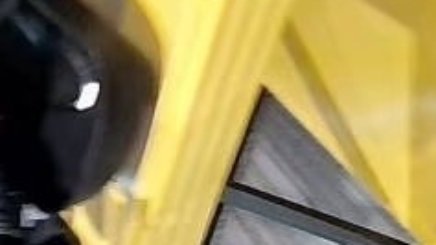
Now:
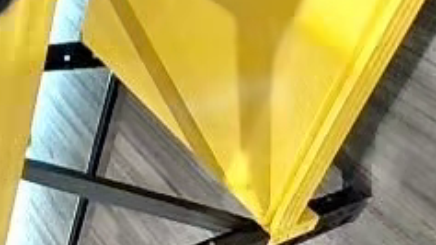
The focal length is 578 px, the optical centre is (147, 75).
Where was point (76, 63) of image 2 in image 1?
hidden
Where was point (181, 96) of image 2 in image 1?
[340, 112]
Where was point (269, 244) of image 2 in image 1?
out of view
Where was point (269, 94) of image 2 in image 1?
out of view
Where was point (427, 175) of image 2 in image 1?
out of view
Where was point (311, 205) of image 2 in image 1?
out of view
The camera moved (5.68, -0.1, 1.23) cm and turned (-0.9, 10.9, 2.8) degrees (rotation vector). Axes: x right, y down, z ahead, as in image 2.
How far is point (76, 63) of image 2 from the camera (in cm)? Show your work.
Same point in image 1: hidden, so can't triangulate
Estimated depth: about 89.2 cm
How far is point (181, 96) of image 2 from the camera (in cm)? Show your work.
Same point in image 1: (340, 112)
Lens distortion: small
With the camera's turn undone = (340, 112) rotated by (0.9, -10.9, -2.8) degrees = (225, 95)
Shift in x = 225 - 181 = 44 px
Pixels from centre = 225 - 147 = 78 px
Depth = (focal length * move right - pixels from centre * move ahead) / shift = (578 * 5.68 - 78 * 1.23) / 44 = (3283.04 - 95.94) / 44 = 3187.1 / 44 = 72.4 cm
